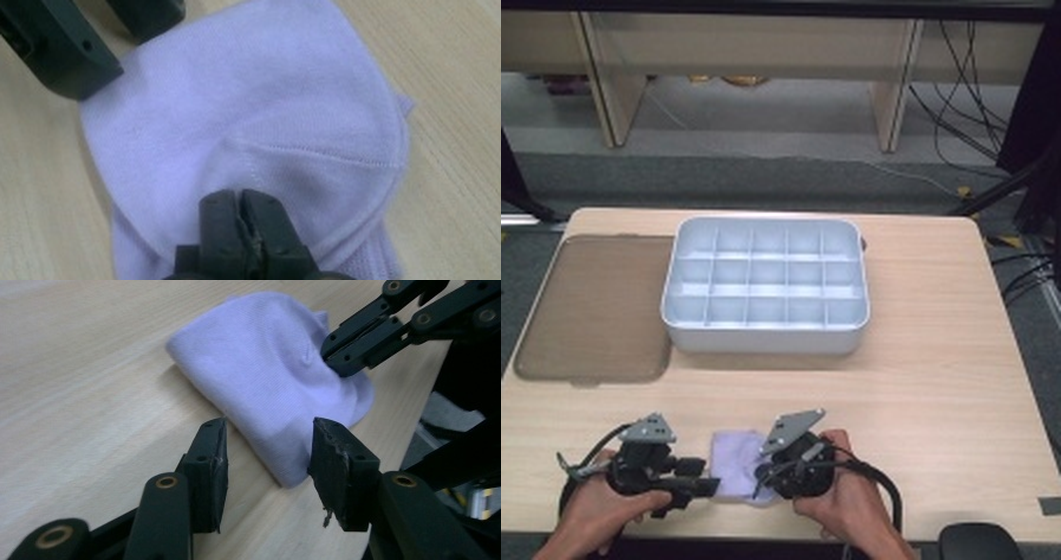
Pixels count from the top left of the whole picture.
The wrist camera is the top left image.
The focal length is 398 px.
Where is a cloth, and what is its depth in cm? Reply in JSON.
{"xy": [252, 95], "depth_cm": 9.8}
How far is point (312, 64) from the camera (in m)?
0.096
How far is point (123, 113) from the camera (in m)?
0.104
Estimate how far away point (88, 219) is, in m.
0.126
